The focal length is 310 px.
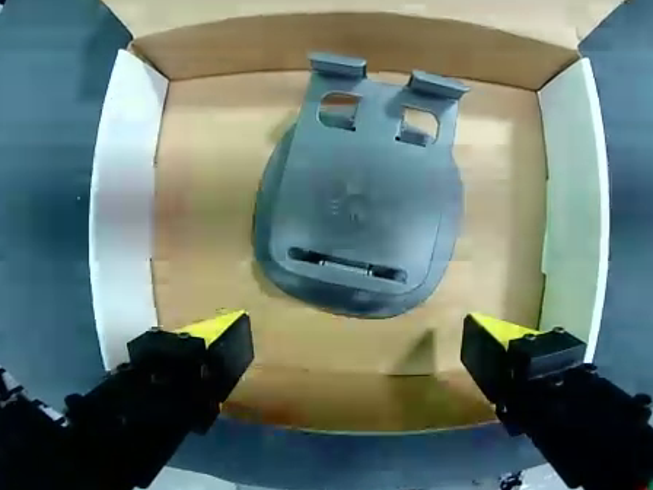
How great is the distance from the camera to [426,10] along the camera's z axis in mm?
76

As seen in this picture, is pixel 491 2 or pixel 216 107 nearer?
pixel 491 2

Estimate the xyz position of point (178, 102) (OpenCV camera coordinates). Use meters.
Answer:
(-0.073, -0.065, 0.125)

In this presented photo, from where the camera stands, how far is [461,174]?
11.5 cm

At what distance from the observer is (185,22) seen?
3.39 inches

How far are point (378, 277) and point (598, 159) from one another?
0.301 ft

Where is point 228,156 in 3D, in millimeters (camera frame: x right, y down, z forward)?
(-43, -37, 125)

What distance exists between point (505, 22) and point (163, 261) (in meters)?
0.172

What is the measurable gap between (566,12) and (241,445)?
0.254 meters

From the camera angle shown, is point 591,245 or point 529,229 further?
point 529,229

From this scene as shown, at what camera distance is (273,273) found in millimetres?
114

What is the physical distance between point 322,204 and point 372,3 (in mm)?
71

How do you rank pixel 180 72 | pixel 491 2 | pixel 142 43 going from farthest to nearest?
pixel 180 72 → pixel 142 43 → pixel 491 2

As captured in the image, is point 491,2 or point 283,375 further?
point 283,375

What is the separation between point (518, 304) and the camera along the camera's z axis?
0.117 meters

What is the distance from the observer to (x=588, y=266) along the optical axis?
0.270 feet

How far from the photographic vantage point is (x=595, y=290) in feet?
0.254

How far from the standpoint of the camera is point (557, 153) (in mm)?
99

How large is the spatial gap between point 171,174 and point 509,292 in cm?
16.1

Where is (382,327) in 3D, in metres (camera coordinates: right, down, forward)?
(0.023, 0.035, 0.124)

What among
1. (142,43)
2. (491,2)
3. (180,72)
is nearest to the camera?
(491,2)

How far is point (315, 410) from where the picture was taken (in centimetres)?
10.6
